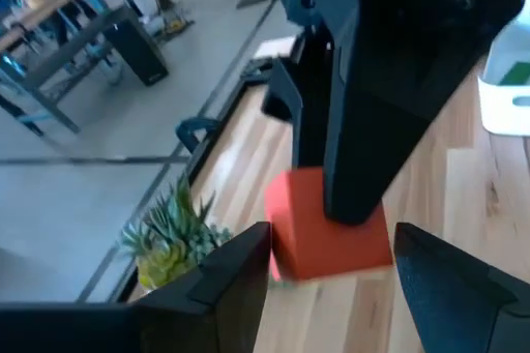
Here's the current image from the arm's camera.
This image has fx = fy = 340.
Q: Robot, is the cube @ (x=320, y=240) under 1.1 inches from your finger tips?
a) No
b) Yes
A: b
